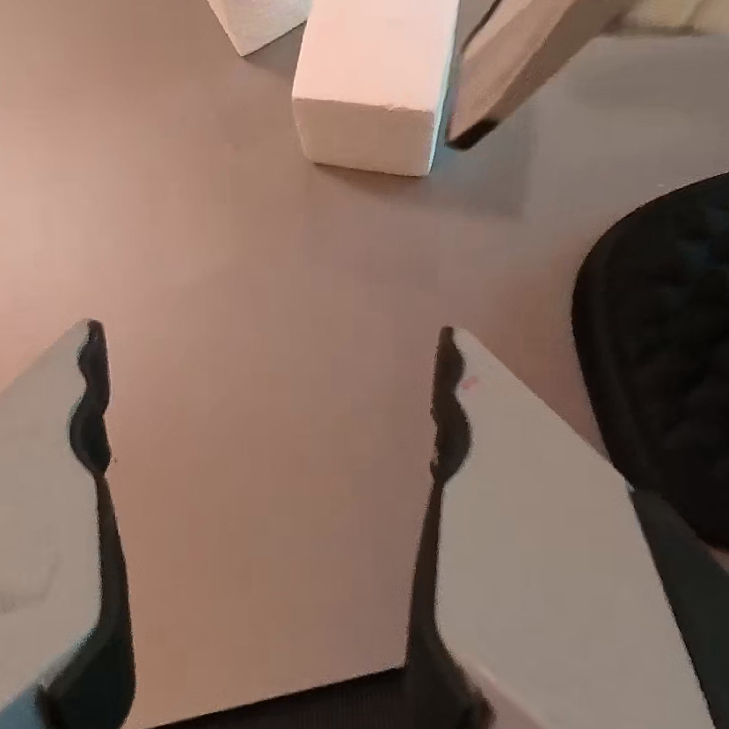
Point 380,347 has a depth from the camera of 27.2 cm.
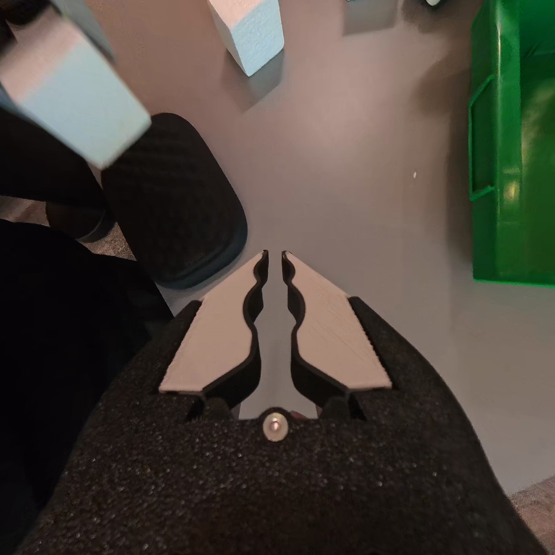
Point 534,489 has a depth from the camera of 19.1 cm.
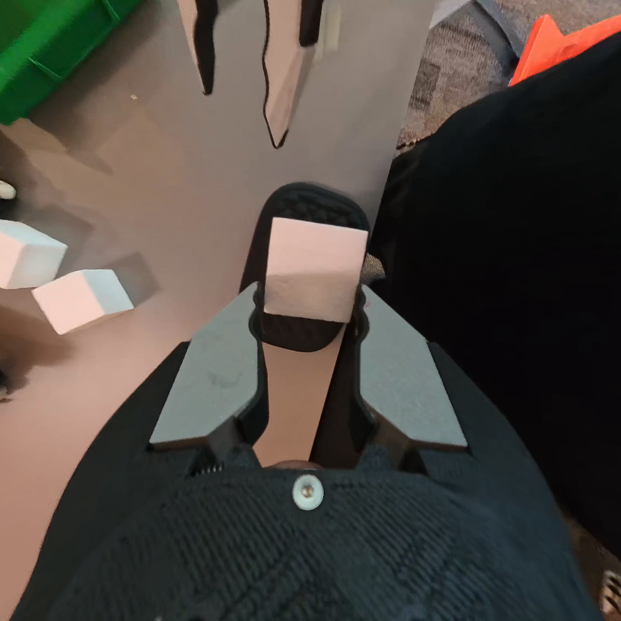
Point 505,19 has a depth from the camera of 98.1 cm.
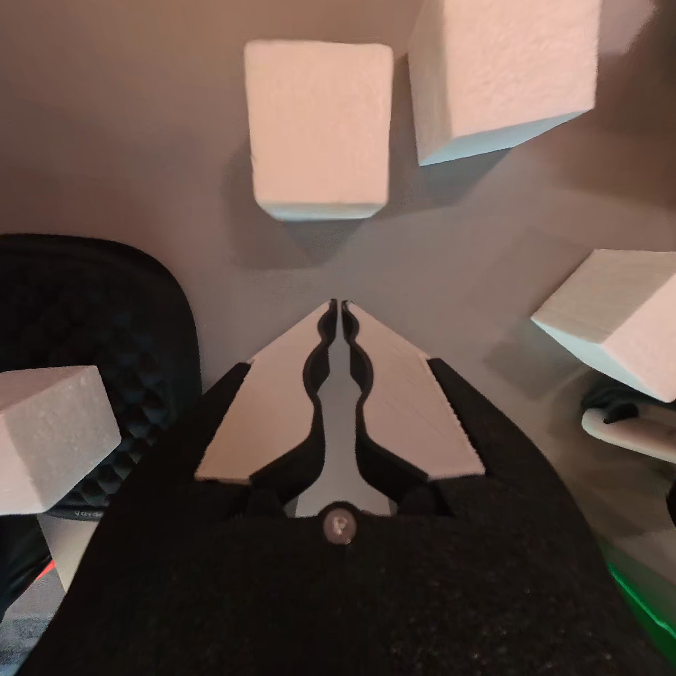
Point 567,25 has a depth from the camera of 9.3 cm.
